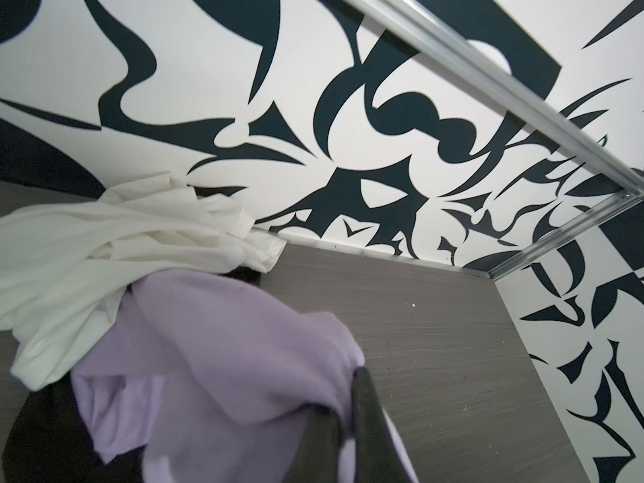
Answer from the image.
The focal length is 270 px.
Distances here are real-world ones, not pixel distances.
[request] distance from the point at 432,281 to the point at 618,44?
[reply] roughly 527 millimetres
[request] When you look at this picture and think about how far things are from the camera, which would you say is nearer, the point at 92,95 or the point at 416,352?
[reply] the point at 92,95
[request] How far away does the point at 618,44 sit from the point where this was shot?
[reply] roughly 341 millimetres
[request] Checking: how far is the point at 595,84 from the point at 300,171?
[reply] roughly 494 millimetres
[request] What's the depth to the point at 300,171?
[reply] roughly 474 millimetres
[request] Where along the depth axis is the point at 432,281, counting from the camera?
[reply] roughly 704 millimetres
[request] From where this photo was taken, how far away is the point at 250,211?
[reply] roughly 533 millimetres
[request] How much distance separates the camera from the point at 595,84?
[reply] roughly 389 millimetres
